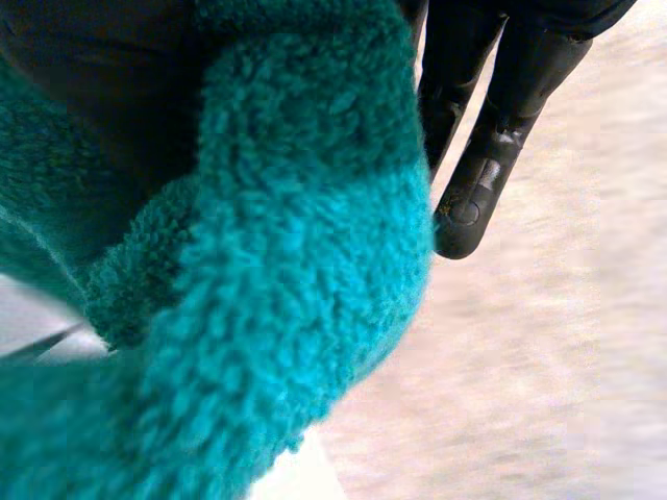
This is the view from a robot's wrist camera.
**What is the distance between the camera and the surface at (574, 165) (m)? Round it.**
0.45 m

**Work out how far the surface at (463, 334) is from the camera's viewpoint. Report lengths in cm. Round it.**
48 cm

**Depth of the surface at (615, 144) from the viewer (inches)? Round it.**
17 in

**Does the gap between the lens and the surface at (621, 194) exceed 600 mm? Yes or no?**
no

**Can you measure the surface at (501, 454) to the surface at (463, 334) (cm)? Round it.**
15 cm

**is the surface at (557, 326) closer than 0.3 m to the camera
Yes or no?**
no

